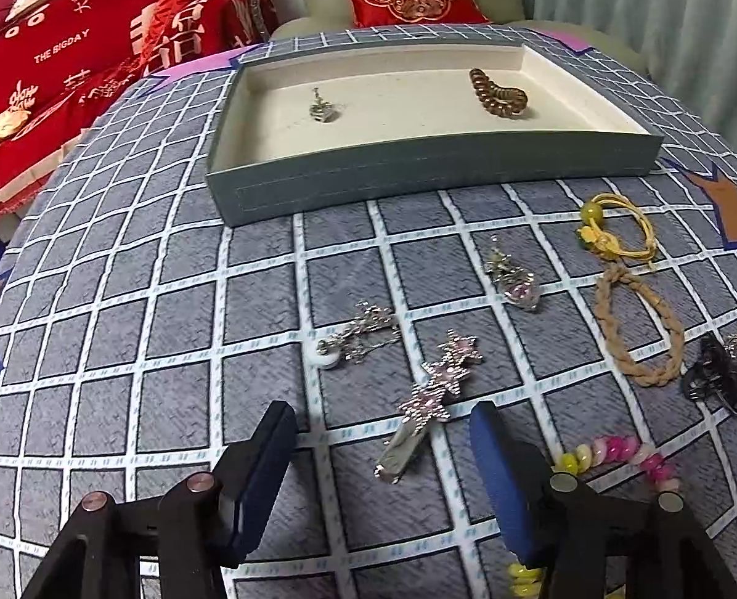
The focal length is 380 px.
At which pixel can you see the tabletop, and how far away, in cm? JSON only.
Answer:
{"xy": [162, 290], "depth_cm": 17.1}

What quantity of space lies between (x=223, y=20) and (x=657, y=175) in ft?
3.153

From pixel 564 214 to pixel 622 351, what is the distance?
0.089 meters

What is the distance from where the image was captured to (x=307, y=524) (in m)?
0.106

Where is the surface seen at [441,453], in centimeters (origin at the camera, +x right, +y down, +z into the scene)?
(2.4, 5.1, 11.8)

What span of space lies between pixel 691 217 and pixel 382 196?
0.212m

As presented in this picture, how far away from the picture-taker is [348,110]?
26.7 centimetres

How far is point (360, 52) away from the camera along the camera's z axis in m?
0.307

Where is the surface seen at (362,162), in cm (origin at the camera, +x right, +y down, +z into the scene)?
(-0.3, -6.7, 17.9)

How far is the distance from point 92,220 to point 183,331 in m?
0.152

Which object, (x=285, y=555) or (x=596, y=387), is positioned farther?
(x=596, y=387)

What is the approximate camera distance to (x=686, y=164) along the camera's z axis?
232 mm

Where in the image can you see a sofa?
(39, 55)

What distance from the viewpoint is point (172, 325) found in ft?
0.516

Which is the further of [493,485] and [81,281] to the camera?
[81,281]

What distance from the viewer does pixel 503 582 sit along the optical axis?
0.291 feet

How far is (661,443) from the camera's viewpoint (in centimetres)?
10.8

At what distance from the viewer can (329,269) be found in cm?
17.0

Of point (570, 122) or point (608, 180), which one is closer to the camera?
point (608, 180)
